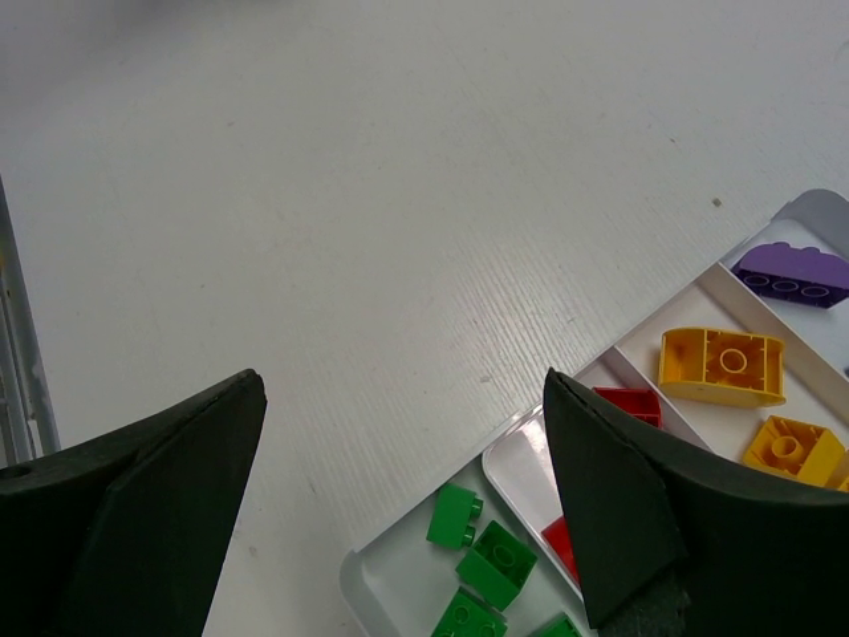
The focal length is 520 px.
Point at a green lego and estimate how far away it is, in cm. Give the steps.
Position in the image: (496, 567)
Edge pixels: (478, 591), (518, 540)
Span in the image = √((518 - 478)² + (591 - 540)²) = 65 px
True span ≈ 3.6 cm
Distance from the camera = focal length × true span / span in the image = 520 × 3.6 / 65 = 28.8 cm
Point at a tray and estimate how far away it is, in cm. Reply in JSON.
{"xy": [399, 580], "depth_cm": 30.3}
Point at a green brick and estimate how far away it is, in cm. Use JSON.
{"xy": [467, 617], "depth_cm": 27.4}
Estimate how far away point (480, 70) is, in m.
0.408
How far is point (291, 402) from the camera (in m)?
0.348
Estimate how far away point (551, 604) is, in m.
0.288
